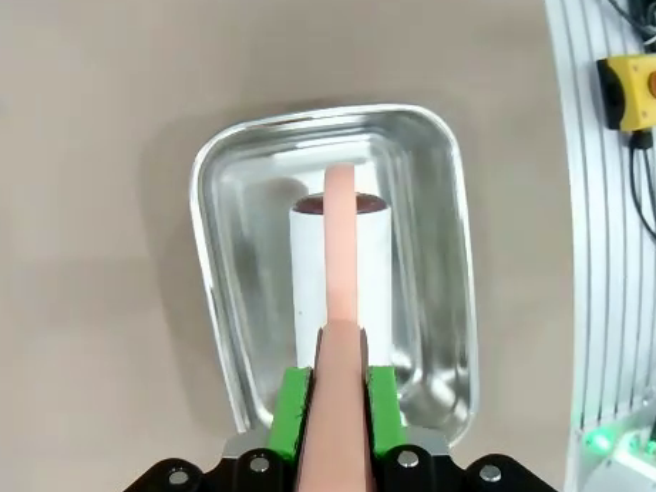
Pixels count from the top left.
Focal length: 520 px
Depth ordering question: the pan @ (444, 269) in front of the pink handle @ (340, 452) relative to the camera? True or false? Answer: False
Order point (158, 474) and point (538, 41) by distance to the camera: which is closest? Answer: Point (158, 474)
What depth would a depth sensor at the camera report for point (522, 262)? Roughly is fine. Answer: 33 centimeters
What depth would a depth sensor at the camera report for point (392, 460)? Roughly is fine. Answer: 10 centimeters
